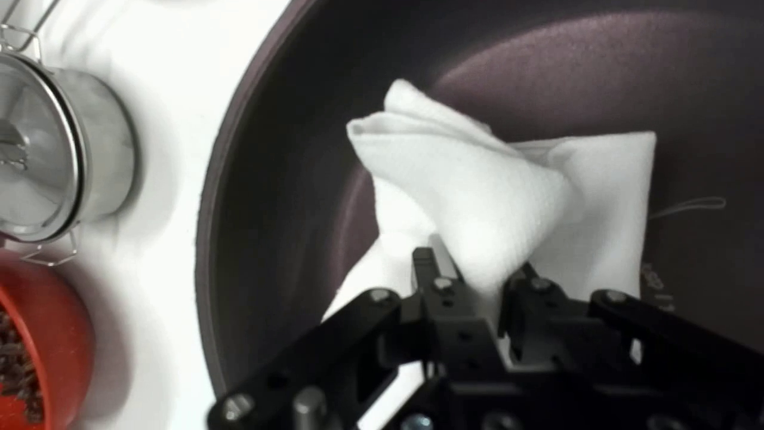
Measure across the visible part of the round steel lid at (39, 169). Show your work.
True span ≈ 9.4 cm
Endpoints: (39, 70), (39, 241)
Span in pixels = 241 − 70 = 171 px
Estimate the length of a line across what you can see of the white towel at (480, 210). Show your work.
True span ≈ 9.9 cm
Endpoints: (375, 199), (644, 229)
Span in pixels = √((644 − 375)² + (229 − 199)²) = 271 px
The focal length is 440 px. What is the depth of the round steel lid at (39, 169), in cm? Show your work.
Depth = focal length × true span ÷ span in pixels = 440 × 9.4 ÷ 171 = 24.2 cm
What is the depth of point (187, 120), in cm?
24.1
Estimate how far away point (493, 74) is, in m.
0.181
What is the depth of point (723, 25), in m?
0.153
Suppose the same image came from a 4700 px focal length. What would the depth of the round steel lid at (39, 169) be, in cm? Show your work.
Depth = focal length × true span ÷ span in pixels = 4700 × 9.4 ÷ 171 = 258.4 cm
